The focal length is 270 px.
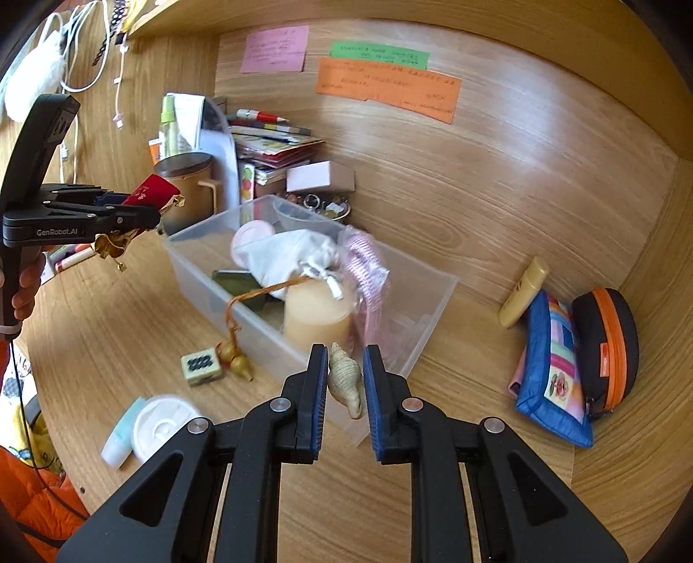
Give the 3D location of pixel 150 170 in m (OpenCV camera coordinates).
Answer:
(-0.363, -0.223, 0.376)

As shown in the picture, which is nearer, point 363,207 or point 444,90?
point 444,90

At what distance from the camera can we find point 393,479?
16.8 cm

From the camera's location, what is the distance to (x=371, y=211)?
1.274ft

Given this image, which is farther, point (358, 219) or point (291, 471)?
point (358, 219)

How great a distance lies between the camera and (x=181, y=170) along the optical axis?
0.28m

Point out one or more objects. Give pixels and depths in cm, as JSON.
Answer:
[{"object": "small shell", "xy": [345, 381], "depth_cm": 11.5}, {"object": "mahjong tile", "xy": [201, 366], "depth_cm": 20.0}]

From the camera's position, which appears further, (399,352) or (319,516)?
(399,352)

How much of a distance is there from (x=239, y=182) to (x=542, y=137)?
0.40 meters

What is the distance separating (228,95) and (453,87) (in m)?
0.41

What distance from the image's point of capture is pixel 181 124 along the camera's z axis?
0.948 ft

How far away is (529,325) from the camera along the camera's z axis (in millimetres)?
262

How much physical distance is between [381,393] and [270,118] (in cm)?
42.0

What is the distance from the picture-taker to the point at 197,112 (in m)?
0.23

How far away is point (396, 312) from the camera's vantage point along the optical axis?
0.30m

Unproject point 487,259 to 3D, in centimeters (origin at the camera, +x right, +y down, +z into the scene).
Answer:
(20.1, -4.0, 33.0)

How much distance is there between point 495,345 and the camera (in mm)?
289

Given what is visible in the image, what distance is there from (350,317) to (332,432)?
9.6cm
